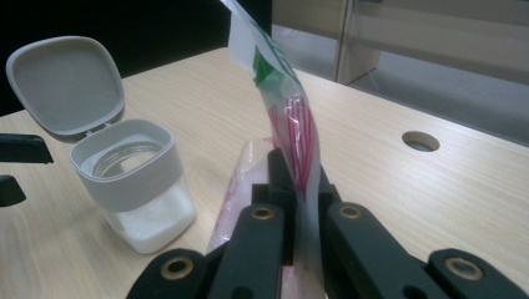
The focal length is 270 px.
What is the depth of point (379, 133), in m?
0.410
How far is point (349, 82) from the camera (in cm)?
200.8
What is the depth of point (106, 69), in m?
0.242
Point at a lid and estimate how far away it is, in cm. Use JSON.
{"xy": [61, 70], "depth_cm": 21.5}
